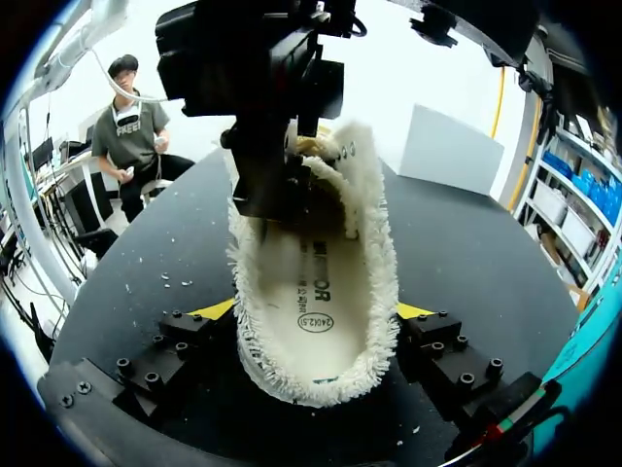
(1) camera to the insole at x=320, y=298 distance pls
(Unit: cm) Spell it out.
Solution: Eleven centimetres.
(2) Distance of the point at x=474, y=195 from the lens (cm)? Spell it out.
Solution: Thirty-five centimetres.
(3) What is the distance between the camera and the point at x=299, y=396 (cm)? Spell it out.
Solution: Six centimetres.
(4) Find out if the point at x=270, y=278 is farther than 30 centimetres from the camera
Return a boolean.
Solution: False
